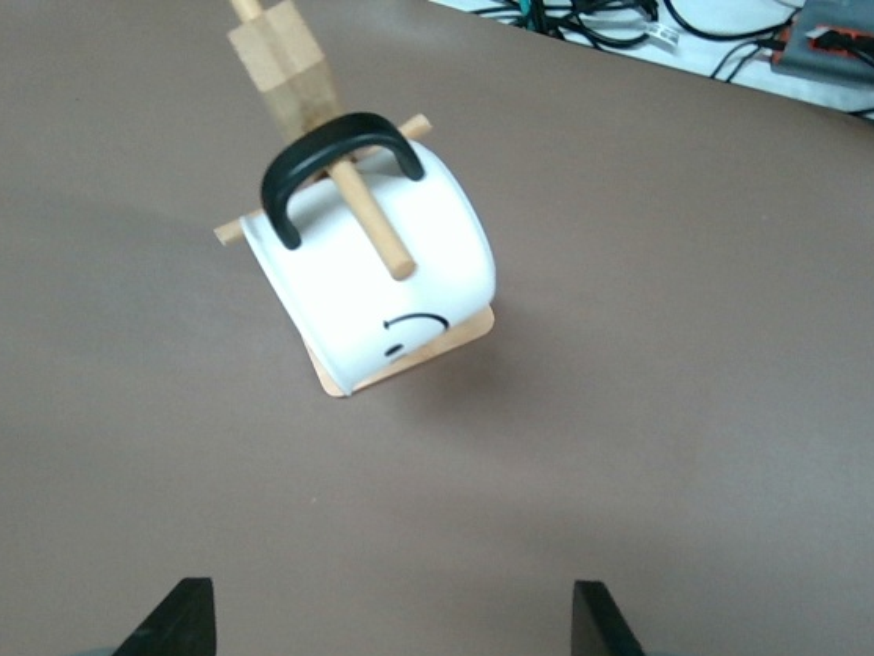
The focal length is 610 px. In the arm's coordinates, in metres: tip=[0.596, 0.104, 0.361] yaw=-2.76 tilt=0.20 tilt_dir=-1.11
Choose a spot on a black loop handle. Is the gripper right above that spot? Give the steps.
Black loop handle: pixel (352, 132)
Where the gripper would land: (428, 502)
Error right in the image ≈ -0.016 m
Error up in the image ≈ 0.157 m
Image right, in the arm's axes = (cos(yaw), sin(yaw)) = (cos(-2.76), sin(-2.76)) = (-0.928, -0.372)
Image up, in the arm's axes = (-sin(yaw), cos(yaw)) = (0.372, -0.928)
Move = error right * image right + error up * image up = -0.016 * (-0.928, -0.372) + 0.157 * (0.372, -0.928) = (0.073, -0.140) m
Goal = tip + move = (0.596, 0.104) + (0.073, -0.140) = (0.669, -0.036) m
Length of the move = sqrt(0.073^2 + (-0.140)^2) = 0.158 m
Lined up (within 0.02 m)? 0.158 >= 0.02, so no
